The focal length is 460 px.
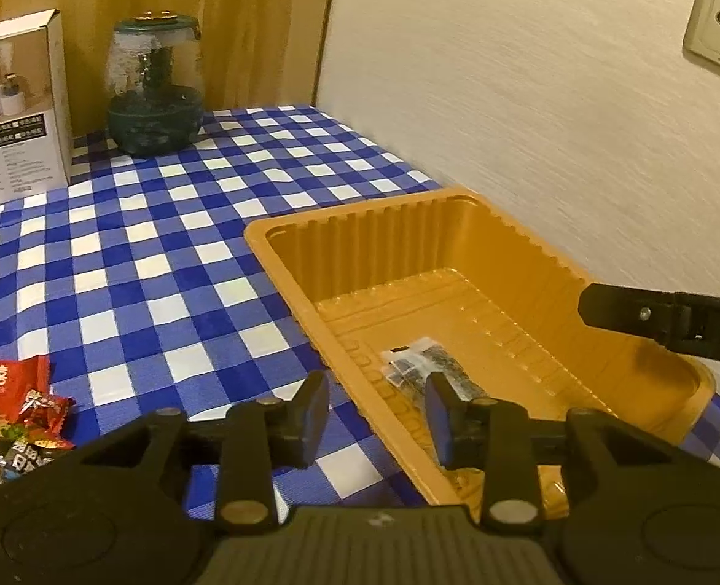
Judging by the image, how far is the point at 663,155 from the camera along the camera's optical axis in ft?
1.036

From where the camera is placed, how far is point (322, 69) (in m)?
0.678

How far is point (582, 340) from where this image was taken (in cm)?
31.3

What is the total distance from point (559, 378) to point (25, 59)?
21.75 inches

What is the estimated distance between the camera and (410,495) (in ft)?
0.770

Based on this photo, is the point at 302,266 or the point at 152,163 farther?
the point at 152,163

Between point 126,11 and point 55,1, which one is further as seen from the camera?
point 126,11

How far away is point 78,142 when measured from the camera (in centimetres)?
50.0

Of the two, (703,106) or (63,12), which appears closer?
(703,106)

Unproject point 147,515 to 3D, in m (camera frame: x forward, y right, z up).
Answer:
(0.057, -0.032, -0.033)

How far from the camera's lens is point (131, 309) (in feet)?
1.015

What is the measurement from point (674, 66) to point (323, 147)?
1.403 ft

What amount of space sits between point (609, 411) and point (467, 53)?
394mm

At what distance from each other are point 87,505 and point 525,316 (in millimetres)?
344

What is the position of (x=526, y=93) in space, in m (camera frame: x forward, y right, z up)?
(0.410, 0.167, 0.199)

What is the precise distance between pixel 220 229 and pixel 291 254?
0.404 ft

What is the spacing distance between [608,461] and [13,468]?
238mm

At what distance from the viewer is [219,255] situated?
1.225ft

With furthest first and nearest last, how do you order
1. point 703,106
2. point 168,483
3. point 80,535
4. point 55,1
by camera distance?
point 55,1 > point 703,106 > point 168,483 > point 80,535

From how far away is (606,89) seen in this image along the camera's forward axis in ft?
1.113

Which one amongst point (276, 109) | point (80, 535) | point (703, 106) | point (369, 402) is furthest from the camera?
point (276, 109)

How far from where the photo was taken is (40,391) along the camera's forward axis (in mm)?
232

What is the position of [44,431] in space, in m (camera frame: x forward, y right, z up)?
(0.205, -0.178, -0.080)
